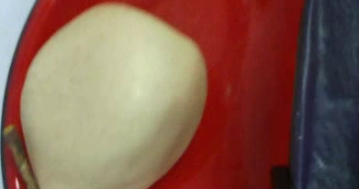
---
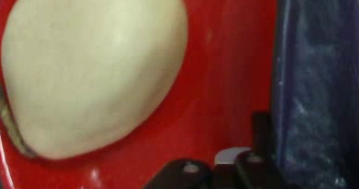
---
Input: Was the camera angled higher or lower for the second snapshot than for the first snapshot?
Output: lower
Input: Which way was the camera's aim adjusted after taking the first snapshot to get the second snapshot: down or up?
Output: down
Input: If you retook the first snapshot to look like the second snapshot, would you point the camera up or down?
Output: down
